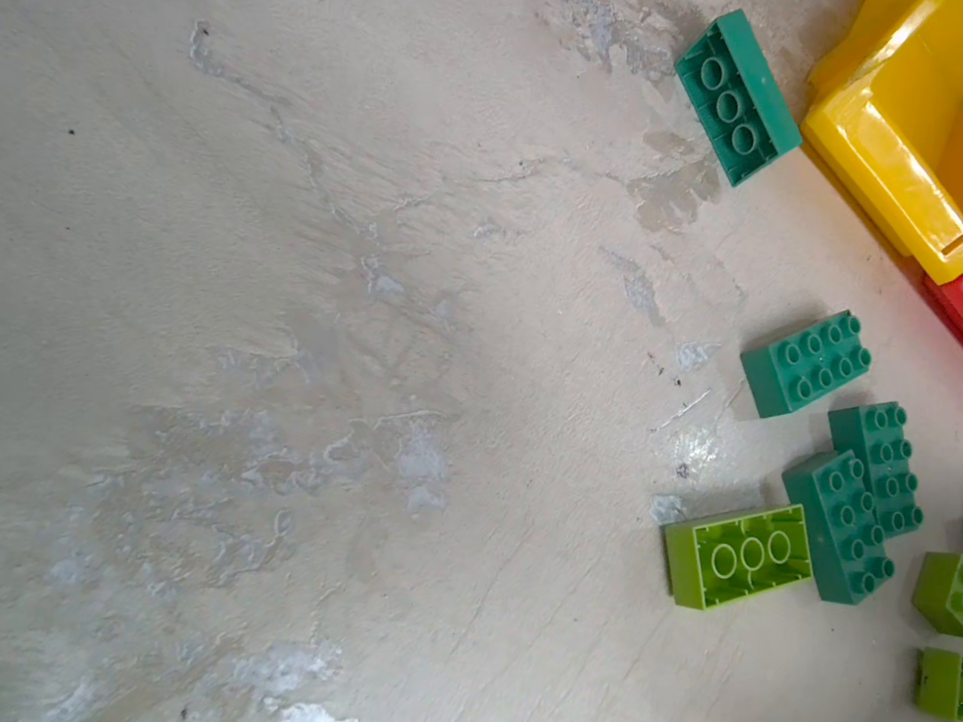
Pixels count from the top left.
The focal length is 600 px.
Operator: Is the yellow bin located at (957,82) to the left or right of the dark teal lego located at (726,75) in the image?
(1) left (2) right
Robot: (2)
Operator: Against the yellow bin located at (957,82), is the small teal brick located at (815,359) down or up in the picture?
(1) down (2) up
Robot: (1)
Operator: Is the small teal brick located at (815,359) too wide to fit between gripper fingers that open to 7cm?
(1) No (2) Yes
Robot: (1)
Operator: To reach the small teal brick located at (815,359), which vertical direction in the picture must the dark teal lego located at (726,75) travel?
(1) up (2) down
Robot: (2)
